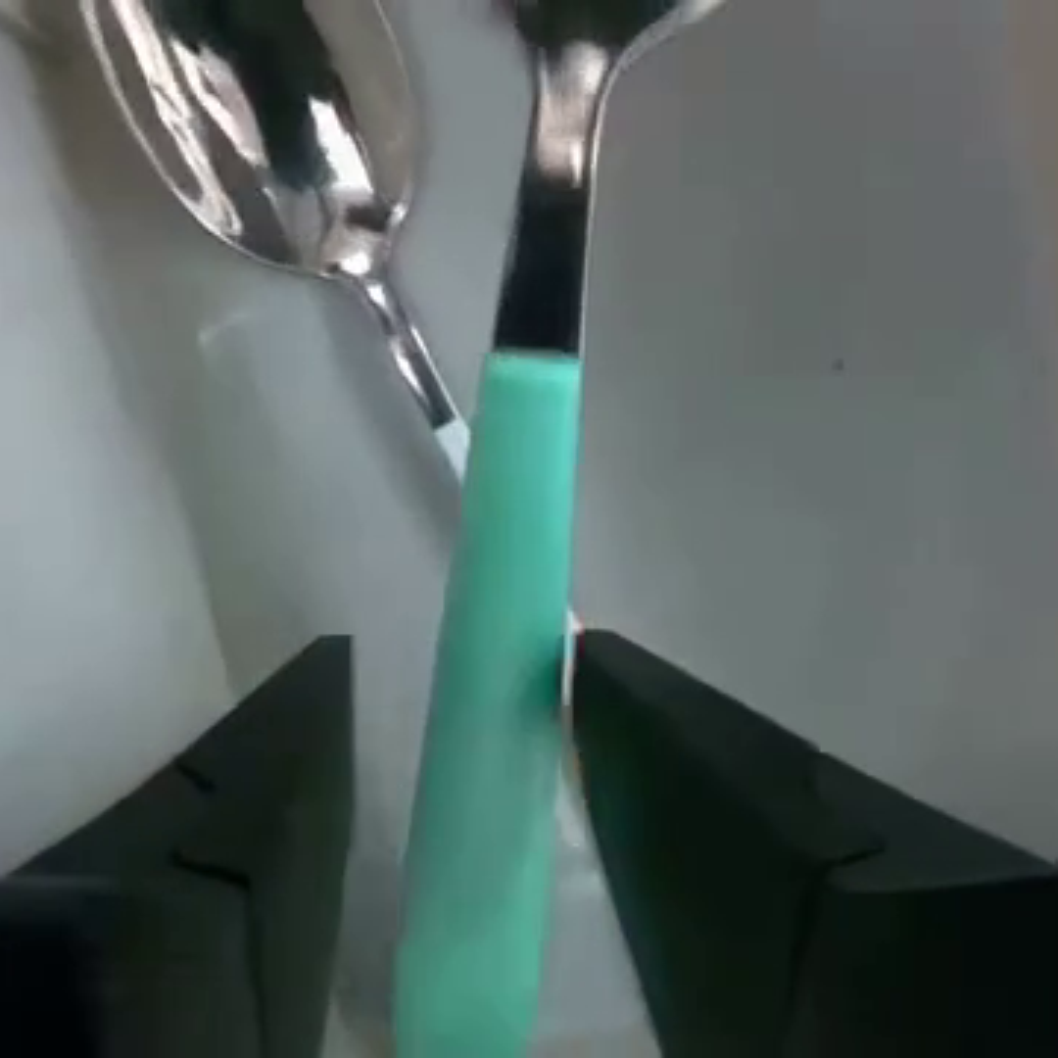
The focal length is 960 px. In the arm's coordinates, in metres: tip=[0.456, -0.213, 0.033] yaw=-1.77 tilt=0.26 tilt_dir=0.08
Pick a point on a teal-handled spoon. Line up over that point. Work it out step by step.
Teal-handled spoon: pixel (489, 559)
Where the gripper would land: (486, 687)
Error right in the image ≈ 0.000 m
Error up in the image ≈ 0.016 m
Image right, in the arm's axes = (cos(yaw), sin(yaw)) = (cos(-1.77), sin(-1.77)) = (-0.198, -0.980)
Image up, in the arm's axes = (-sin(yaw), cos(yaw)) = (0.980, -0.198)
Move = error right × image right + error up × image up = 0.000 × (-0.198, -0.980) + 0.016 × (0.980, -0.198) = (0.016, -0.003) m
New position = tip + move = (0.456, -0.213) + (0.016, -0.003) = (0.472, -0.216) m
Length of the move = √(0.016² + (-0.003)²) = 0.016 m
Lined up before the move (within 0.02 m)? 0.016 < 0.02, so yes
